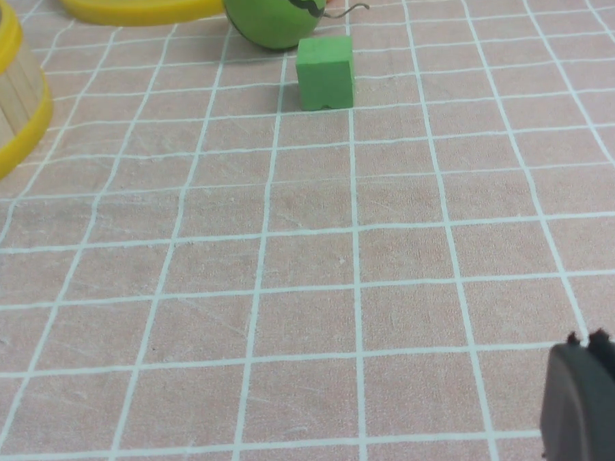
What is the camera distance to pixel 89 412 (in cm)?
26.4

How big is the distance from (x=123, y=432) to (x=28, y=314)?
0.09 meters

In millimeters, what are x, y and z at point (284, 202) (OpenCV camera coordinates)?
(-13, -16, 352)

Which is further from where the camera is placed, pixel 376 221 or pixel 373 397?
pixel 376 221

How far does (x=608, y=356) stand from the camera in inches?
3.87

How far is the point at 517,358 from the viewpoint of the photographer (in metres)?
0.26

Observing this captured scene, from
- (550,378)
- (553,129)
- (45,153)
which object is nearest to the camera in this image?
(550,378)

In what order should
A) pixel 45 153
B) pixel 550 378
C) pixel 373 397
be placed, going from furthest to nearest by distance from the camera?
pixel 45 153, pixel 373 397, pixel 550 378

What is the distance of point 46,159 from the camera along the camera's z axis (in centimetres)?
40.9

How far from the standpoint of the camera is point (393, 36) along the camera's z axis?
0.49m

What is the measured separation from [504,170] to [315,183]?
0.11 m

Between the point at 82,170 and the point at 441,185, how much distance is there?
0.22 m

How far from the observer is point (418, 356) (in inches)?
10.45

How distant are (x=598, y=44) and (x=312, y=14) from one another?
211mm

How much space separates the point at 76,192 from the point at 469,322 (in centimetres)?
24.3

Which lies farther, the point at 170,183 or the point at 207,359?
the point at 170,183

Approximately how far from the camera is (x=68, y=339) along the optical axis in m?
0.29

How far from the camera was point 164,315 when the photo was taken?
0.983 feet

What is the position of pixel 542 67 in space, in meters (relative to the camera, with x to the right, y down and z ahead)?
(0.165, -0.114, 0.430)

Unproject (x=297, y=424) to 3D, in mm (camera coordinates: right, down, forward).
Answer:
(-4, 78, 248)

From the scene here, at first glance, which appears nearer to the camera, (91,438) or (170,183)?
(91,438)

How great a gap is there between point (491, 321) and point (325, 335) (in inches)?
2.96

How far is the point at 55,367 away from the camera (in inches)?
11.17
